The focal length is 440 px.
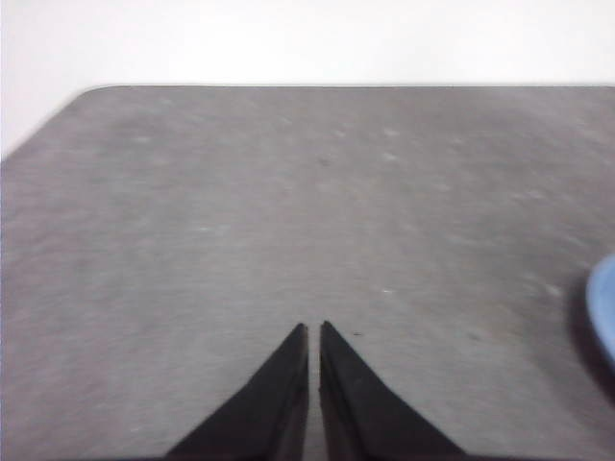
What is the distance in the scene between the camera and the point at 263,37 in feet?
2.159

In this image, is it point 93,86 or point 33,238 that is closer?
point 33,238

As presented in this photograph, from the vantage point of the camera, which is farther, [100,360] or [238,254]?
[238,254]

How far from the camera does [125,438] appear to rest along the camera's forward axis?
0.714 feet

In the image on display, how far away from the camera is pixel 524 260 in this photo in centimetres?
34.4

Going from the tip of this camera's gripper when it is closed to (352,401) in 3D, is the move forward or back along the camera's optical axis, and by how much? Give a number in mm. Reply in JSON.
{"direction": "back", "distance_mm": 42}

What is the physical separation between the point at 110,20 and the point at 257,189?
0.401 metres

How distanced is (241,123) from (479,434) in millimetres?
462

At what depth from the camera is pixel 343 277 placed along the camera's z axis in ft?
1.058

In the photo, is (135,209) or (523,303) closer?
(523,303)

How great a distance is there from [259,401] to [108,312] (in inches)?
9.52

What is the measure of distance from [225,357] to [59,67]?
0.601 m

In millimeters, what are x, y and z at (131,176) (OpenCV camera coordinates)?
(-185, -55, 443)

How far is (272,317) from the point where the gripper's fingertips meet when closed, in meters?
0.169

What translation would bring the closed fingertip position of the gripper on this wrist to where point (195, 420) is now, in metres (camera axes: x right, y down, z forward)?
(-0.063, 0.068, 0.104)

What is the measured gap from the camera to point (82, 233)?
1.178 feet

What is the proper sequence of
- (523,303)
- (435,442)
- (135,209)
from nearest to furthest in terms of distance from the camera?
1. (435,442)
2. (523,303)
3. (135,209)

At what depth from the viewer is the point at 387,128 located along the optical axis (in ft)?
1.860

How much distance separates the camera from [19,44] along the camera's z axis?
62.5 centimetres

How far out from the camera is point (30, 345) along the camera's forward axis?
0.263 meters

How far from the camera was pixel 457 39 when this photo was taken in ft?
2.254

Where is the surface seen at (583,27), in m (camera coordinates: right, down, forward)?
(0.429, -0.325, 0.696)

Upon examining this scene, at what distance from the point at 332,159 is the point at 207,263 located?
0.214 metres

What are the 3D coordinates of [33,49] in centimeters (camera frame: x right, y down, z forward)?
(-40.8, -26.3, 63.2)

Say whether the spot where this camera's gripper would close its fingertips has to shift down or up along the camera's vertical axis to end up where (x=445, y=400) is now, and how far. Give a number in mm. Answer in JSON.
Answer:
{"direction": "down", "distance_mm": 63}

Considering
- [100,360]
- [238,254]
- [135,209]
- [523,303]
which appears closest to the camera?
[100,360]

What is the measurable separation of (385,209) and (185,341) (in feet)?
0.707
